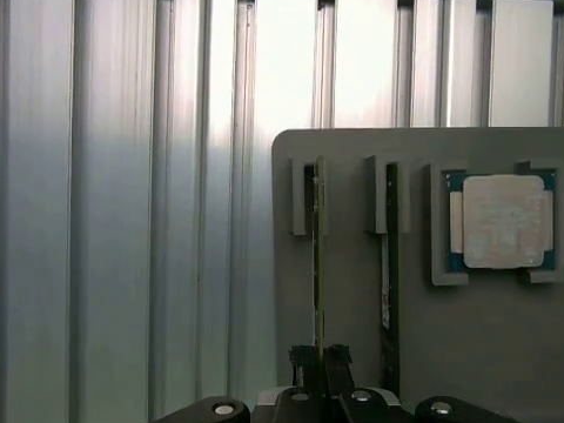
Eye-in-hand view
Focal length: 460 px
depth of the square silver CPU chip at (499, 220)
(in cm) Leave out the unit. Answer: 21
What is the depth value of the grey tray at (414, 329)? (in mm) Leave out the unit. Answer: 222
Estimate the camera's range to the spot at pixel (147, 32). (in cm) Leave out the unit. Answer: 23
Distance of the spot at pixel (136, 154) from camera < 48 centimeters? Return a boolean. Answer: true
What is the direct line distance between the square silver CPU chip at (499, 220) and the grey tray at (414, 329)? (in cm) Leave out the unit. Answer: 7
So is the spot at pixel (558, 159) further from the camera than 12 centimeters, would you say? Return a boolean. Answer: true
